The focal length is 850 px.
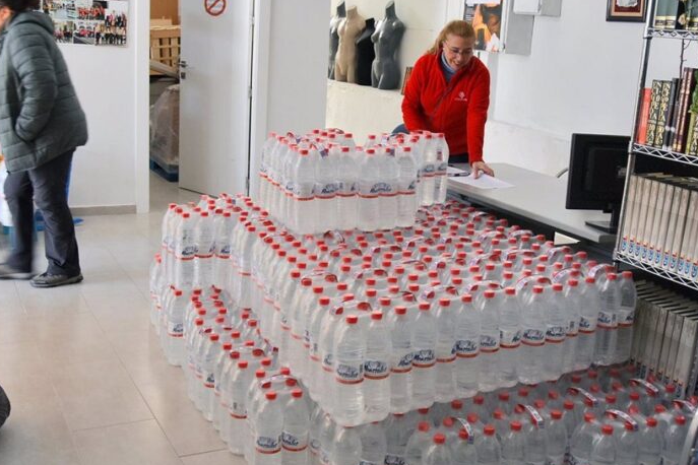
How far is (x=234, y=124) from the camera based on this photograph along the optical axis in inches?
278

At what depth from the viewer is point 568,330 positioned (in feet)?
9.99

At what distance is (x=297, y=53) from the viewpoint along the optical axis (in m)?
6.99

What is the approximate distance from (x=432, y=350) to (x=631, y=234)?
3.41 feet

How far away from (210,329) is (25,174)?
6.59ft

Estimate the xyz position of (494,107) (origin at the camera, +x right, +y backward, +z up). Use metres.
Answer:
(1.32, -7.64, 1.14)

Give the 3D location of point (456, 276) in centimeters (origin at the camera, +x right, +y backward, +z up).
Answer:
(39, -302, -16)

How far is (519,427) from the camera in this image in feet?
9.17

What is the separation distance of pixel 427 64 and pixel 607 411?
8.15 ft

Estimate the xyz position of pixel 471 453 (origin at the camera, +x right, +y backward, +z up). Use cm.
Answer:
(40, -275, -72)

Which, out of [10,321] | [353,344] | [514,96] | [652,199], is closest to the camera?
[353,344]

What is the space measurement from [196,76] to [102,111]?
1155 mm

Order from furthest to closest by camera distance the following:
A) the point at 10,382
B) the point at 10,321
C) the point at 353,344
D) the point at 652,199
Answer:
the point at 10,321, the point at 10,382, the point at 652,199, the point at 353,344

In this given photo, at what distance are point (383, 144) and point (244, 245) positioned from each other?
732 millimetres

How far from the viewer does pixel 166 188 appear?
7669mm

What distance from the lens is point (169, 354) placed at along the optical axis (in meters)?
4.03

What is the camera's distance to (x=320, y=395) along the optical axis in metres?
2.76

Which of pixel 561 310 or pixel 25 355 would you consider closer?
pixel 561 310

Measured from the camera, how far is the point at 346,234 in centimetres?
350

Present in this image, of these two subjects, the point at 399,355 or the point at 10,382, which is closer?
the point at 399,355

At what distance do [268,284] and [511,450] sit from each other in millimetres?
1062

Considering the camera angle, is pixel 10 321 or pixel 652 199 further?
pixel 10 321

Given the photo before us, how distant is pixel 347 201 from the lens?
11.3 feet
